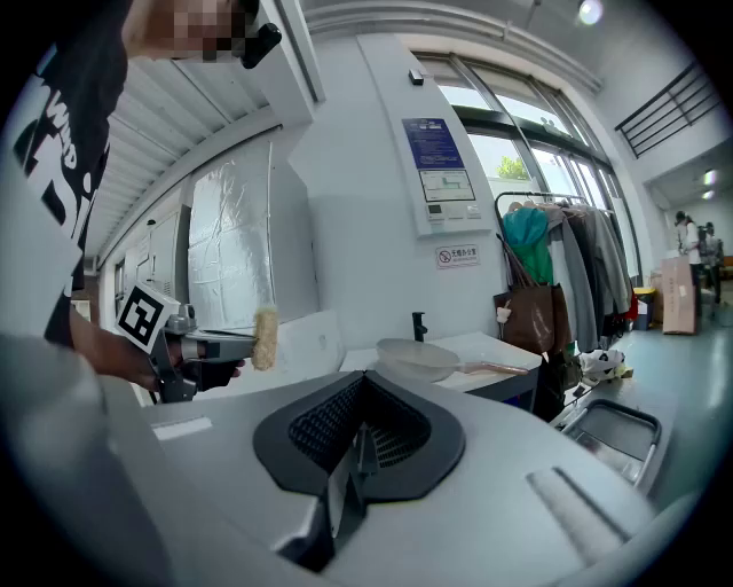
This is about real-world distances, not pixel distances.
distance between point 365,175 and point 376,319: 0.82 meters
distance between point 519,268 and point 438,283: 0.42 meters
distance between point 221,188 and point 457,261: 1.13 meters
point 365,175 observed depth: 0.90 meters
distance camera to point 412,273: 0.87 meters
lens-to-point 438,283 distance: 0.86 meters
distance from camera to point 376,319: 0.87 meters
